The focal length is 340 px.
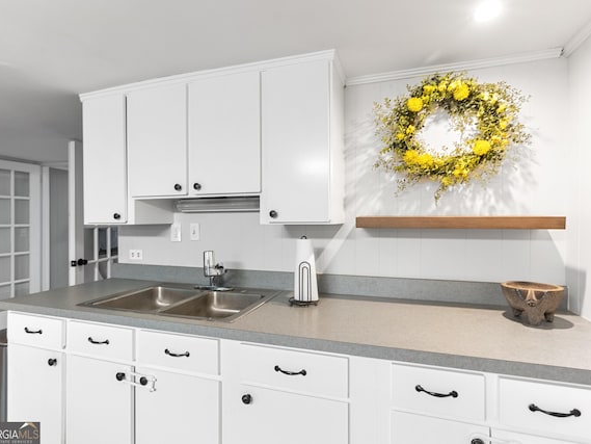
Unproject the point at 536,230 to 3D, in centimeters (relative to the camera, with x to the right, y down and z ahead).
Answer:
(120, 4, 165)

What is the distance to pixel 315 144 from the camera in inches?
65.2

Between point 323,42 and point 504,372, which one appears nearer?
point 504,372

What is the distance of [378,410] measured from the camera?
3.91 ft

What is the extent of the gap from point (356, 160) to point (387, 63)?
1.70ft

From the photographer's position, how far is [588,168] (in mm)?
1416

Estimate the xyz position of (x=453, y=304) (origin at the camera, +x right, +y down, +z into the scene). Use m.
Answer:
(0.81, 0.42, 1.71)

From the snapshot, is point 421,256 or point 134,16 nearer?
point 134,16

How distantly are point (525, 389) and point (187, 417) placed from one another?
50.6 inches

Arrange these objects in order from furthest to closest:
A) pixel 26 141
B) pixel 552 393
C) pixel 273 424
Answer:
1. pixel 26 141
2. pixel 273 424
3. pixel 552 393

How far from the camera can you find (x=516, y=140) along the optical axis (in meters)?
1.63

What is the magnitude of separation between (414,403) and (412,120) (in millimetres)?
1332

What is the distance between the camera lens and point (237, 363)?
1.37 metres

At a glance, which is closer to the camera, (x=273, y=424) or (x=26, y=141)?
(x=273, y=424)

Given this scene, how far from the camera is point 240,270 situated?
2151 mm

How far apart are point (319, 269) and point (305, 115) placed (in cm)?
88

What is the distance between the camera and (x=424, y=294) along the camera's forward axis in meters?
1.78

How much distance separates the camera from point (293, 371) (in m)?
1.29

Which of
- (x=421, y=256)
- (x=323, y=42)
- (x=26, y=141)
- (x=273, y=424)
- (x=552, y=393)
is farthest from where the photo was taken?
(x=26, y=141)

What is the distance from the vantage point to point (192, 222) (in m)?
2.29

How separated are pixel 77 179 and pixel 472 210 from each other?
3071mm

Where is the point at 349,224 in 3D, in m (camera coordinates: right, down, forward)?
(0.31, 0.01, 1.95)

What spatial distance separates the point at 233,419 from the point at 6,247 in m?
3.78
